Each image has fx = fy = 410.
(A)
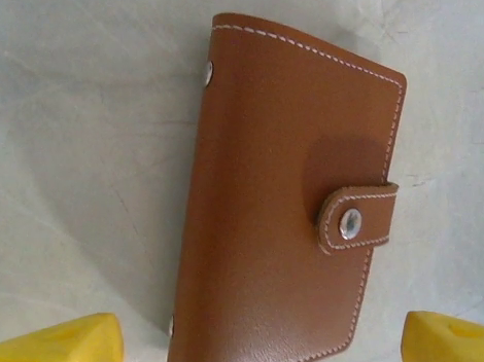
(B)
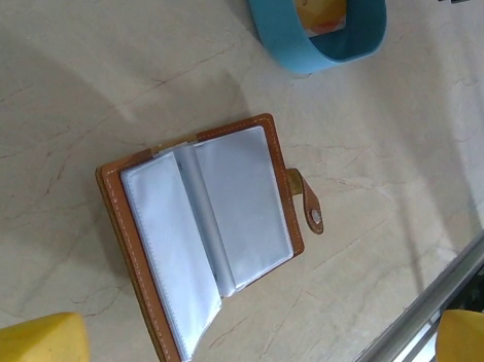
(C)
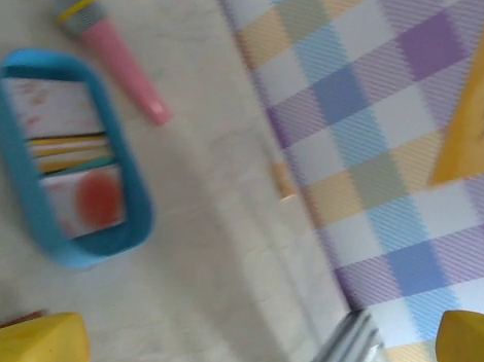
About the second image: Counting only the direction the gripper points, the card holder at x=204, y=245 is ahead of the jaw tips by 13.2 centimetres.
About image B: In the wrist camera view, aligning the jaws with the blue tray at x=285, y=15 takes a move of 1.7 centimetres right and 5.5 centimetres up.
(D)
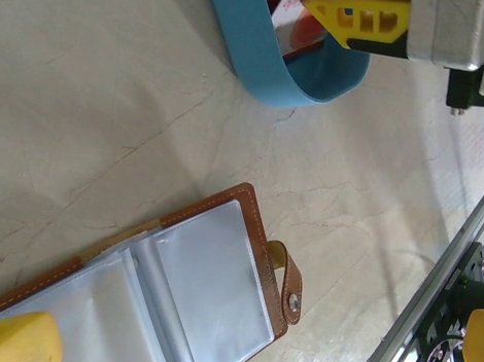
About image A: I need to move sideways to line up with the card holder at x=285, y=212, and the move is 0.7 centimetres right.
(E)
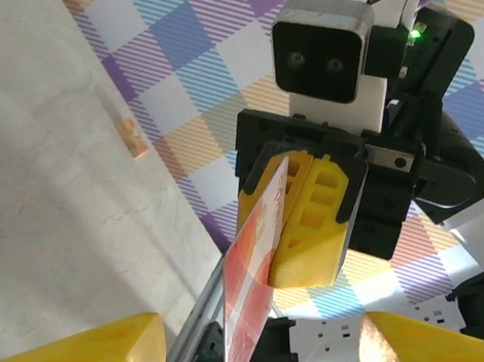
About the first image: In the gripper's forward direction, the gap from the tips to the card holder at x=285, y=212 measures 3.3 centimetres.
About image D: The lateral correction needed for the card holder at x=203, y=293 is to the left.
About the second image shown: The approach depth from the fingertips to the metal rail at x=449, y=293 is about 27.1 centimetres.
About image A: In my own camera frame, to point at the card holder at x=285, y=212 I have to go up.
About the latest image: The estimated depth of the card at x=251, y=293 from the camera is 13.8 centimetres.
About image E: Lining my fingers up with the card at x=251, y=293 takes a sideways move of 0.3 centimetres left.
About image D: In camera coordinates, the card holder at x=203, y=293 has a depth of 22.1 centimetres.
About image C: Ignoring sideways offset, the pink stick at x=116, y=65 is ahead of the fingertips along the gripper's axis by 39.3 centimetres.
